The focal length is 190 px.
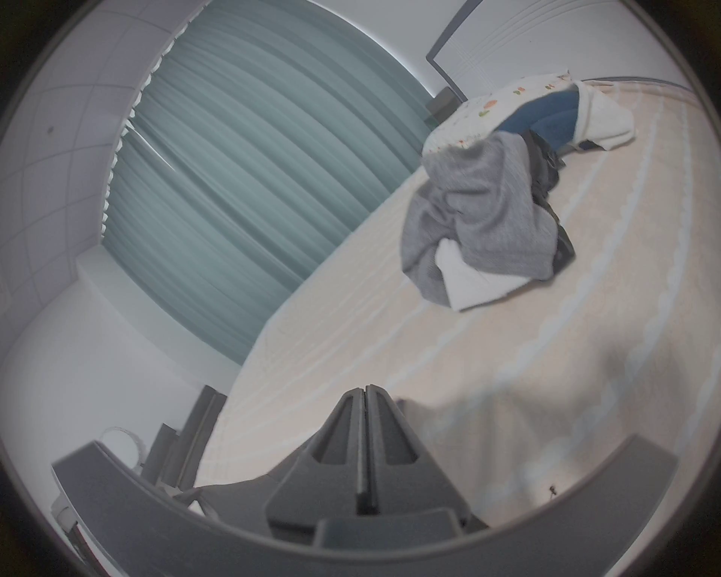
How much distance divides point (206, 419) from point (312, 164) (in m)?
2.64

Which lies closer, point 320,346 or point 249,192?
point 320,346

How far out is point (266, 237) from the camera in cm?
142.0

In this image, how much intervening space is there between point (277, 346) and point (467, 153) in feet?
2.74

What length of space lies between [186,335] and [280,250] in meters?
1.75

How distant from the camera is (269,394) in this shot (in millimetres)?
490

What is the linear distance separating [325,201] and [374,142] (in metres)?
0.53

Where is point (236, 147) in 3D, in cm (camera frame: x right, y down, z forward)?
(-88.5, -101.0, 105.5)

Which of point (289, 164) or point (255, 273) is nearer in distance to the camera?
point (289, 164)

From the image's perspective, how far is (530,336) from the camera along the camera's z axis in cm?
13.8

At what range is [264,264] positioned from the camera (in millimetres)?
1537

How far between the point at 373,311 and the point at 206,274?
191.2 centimetres

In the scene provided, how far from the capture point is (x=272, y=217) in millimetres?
1347

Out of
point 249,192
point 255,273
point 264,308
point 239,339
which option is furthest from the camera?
point 239,339

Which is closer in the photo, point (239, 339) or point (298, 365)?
point (298, 365)

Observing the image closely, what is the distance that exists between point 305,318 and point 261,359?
35.1cm

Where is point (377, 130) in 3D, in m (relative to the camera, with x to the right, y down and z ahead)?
(0.118, -1.057, 1.082)

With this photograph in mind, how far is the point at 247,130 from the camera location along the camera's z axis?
100.2 centimetres

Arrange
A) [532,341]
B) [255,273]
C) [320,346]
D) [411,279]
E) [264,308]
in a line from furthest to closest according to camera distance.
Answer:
[264,308], [255,273], [320,346], [411,279], [532,341]

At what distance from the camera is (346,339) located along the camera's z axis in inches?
15.21

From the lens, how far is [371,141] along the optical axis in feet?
3.65

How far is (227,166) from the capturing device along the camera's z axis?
1119 mm

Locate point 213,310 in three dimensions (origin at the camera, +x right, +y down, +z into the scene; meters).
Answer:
(-1.557, 0.236, 1.771)
